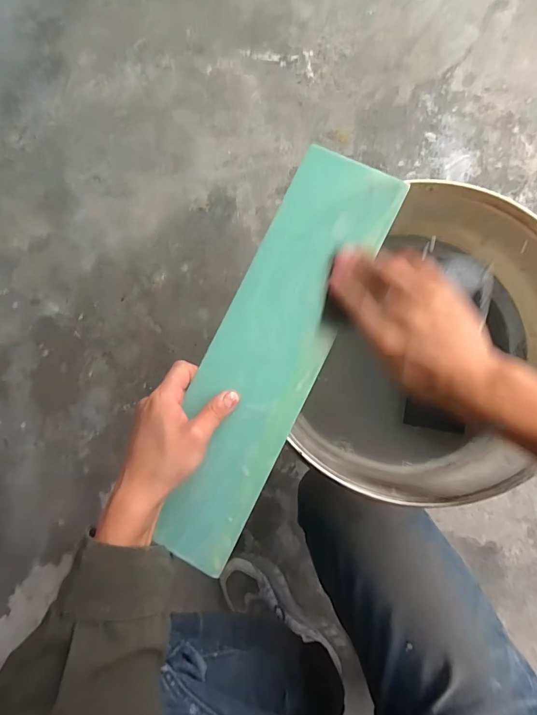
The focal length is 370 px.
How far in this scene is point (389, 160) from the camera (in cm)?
71.1

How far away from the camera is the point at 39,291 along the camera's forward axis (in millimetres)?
807

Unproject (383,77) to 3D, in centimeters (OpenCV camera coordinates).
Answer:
(22.8, -55.5, 72.5)

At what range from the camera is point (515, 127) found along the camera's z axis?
2.225 ft

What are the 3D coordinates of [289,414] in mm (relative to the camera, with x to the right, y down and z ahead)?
(19, 53, 339)

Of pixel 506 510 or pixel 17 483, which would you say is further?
pixel 17 483

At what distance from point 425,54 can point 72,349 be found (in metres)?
0.923

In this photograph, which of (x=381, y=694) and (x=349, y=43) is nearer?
(x=381, y=694)

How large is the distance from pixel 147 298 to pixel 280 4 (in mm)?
671

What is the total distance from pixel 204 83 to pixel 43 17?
40.7cm

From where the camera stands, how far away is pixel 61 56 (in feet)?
2.683

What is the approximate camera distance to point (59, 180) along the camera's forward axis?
32.30 inches

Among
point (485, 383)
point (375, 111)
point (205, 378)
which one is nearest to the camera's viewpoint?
point (485, 383)

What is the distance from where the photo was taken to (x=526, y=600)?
60.9 centimetres

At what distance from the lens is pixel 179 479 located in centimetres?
29.2

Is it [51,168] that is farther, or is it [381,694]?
[51,168]

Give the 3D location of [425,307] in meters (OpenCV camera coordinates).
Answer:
(0.123, -0.039, 0.288)

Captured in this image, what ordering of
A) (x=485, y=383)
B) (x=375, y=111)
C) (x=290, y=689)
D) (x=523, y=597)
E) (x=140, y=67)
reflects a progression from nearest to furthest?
(x=485, y=383)
(x=290, y=689)
(x=523, y=597)
(x=375, y=111)
(x=140, y=67)

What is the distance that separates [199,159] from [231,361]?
0.607 metres

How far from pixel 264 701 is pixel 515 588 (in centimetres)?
45.6

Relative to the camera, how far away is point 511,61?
27.28 inches

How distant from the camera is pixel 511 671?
1.143 ft
